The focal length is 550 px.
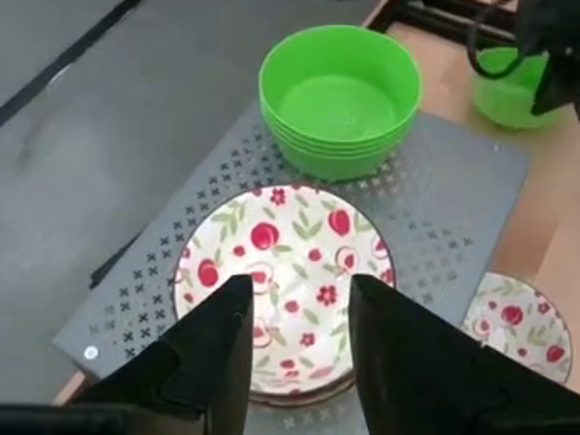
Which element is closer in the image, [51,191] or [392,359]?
[392,359]

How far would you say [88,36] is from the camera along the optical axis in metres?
2.012

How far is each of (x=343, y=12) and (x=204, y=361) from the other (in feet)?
7.271

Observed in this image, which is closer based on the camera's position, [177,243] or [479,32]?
[177,243]

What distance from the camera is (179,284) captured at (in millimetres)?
306

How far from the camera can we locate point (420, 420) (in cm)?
7.4

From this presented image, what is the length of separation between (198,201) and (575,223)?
0.420m

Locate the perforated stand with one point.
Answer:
[476,218]

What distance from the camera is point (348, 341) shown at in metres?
0.301

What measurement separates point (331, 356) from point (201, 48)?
1865mm

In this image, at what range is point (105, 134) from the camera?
1.751m

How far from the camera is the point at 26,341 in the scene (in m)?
1.362

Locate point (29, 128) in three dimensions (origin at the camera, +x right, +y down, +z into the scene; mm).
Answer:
(-871, -295, 1756)

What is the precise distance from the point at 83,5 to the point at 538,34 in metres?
2.053

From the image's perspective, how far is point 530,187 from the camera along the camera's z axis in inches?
24.82

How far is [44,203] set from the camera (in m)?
1.597

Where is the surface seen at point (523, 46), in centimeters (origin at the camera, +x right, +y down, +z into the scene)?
(20.8, -15.4, 50.0)

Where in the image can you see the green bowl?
(510, 86)

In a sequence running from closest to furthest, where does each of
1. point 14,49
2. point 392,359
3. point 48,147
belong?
point 392,359, point 48,147, point 14,49
